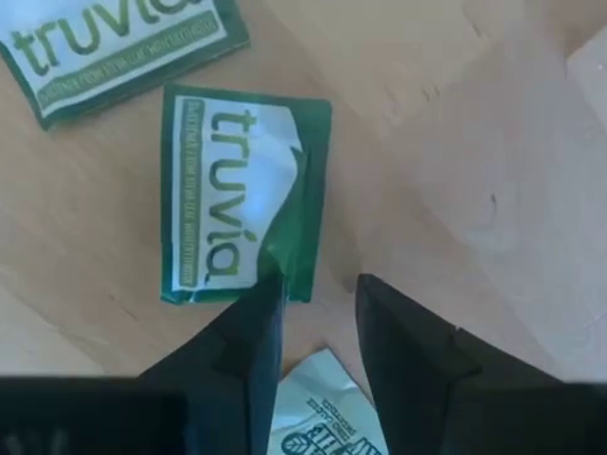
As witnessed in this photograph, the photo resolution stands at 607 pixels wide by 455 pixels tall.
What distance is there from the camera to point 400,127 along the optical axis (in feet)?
0.333

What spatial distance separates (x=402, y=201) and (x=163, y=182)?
0.059 meters

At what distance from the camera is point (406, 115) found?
0.101 m

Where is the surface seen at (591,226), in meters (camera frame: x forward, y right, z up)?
(0.115, 0.078, 0.000)

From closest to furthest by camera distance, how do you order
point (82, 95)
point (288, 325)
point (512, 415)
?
point (512, 415) < point (82, 95) < point (288, 325)

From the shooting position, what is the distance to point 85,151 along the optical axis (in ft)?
0.302

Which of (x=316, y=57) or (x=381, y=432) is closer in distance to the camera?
(x=316, y=57)

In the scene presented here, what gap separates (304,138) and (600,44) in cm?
7.6

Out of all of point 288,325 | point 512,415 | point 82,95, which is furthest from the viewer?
point 288,325

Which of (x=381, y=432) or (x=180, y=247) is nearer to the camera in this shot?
(x=180, y=247)

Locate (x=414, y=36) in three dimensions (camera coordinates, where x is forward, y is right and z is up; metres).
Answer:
(0.097, 0.026, 0.045)

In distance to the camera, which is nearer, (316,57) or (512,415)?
(512,415)

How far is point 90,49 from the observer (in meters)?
0.085

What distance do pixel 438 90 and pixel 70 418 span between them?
0.323ft

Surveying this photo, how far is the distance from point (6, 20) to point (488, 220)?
0.122 m

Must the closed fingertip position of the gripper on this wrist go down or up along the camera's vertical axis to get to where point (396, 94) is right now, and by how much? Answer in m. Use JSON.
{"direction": "up", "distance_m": 0.050}

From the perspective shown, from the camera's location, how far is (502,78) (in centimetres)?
10.2

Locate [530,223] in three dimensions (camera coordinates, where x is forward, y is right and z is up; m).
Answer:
(0.113, 0.060, 0.001)

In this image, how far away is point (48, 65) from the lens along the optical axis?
8.4 cm

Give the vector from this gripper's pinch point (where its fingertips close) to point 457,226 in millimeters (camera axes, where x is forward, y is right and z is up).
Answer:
(0, 36, 18)

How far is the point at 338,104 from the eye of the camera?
0.321ft

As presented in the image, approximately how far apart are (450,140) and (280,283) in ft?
0.181

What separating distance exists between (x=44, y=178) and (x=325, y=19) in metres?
0.075

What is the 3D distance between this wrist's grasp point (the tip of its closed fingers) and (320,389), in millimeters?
28

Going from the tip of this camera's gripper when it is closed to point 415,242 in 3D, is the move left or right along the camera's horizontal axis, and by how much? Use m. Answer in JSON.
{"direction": "right", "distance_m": 0.025}

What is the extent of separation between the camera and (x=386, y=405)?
8.4cm

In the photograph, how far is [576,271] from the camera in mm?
118
